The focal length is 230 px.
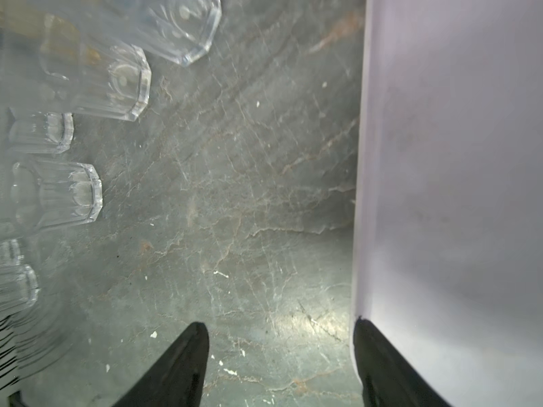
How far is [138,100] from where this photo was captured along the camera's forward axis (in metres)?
0.217

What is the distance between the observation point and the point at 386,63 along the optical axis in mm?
115

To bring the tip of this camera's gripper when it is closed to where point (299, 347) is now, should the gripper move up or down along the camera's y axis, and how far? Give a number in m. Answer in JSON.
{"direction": "down", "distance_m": 0.039}

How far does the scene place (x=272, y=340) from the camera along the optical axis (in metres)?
0.161

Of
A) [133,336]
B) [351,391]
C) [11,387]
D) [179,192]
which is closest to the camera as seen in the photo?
[351,391]

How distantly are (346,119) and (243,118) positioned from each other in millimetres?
73

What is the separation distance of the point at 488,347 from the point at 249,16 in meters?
0.220

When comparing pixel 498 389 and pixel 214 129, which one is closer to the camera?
pixel 498 389

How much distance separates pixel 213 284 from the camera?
187mm

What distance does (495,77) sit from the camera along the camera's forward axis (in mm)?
93

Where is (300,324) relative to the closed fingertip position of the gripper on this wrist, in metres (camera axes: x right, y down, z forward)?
(0.016, 0.024, 0.054)

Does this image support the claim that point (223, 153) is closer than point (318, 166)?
No

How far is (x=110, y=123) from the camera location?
252mm

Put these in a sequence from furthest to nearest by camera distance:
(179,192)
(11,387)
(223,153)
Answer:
(11,387) → (179,192) → (223,153)

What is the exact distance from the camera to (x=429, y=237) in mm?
109

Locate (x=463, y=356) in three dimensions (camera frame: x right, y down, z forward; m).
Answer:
(0.091, 0.068, 0.105)

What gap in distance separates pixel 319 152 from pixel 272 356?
0.135 meters

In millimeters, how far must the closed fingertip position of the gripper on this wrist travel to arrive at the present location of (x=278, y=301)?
63

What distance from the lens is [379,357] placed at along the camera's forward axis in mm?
71

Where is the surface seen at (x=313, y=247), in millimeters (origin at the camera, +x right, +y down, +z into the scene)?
(26, 26, 141)

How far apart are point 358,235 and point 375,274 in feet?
0.070

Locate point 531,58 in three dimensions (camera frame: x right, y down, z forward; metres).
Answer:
(0.105, -0.055, 0.088)

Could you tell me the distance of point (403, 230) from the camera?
0.115 metres

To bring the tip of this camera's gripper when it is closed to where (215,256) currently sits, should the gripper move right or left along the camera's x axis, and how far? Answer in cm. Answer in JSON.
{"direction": "left", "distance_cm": 4.7}

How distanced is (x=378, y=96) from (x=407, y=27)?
0.032m

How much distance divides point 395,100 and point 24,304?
23.03 inches
